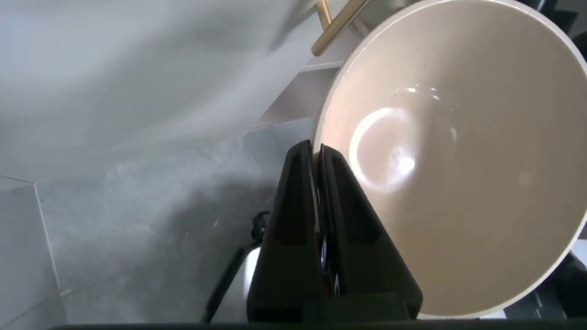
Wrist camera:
Any idea how far point column 337, row 52 is from the bowl @ column 449, row 156? [mm] Format: JSON
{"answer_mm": 318}
Quick sanity check: the bowl @ column 449, row 156 more than 300mm out from the camera? Format: JSON
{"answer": false}
If I drew a straight line from point column 481, row 27 to point column 294, row 36, how long would it be? [mm] Format: JSON
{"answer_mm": 175}
1000mm: is point column 192, row 202 farther than that from the camera? Format: JSON
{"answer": false}
How far does point column 435, row 294 lie from the point of view of this shot? [mm] Format: JSON
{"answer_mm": 155}
please estimate depth for point column 495, row 57
[mm] Format: JSON
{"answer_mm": 149}
Depth to point column 294, row 36, please. [mm] Format: JSON
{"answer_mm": 277}
Measure point column 435, row 294 to point column 495, row 57, straight line. [mm] Format: JSON
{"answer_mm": 126}
